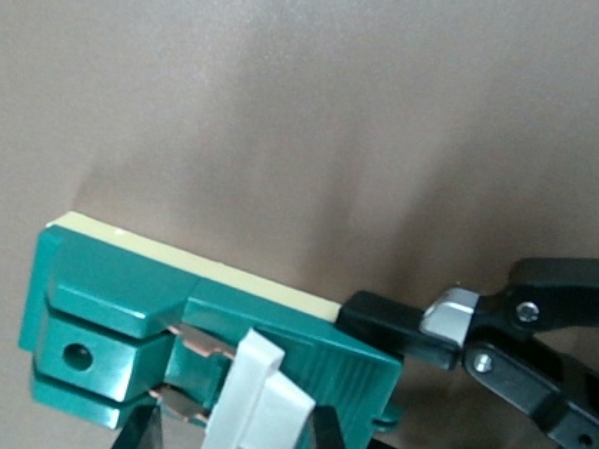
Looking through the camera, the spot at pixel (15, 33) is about 172 millimetres away.
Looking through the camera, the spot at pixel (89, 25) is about 170 millimetres away.
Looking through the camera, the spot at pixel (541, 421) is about 144 millimetres away.
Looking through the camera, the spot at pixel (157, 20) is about 168 millimetres away.
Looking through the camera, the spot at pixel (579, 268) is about 147 millimetres away.
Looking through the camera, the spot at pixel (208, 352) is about 150 millimetres away.
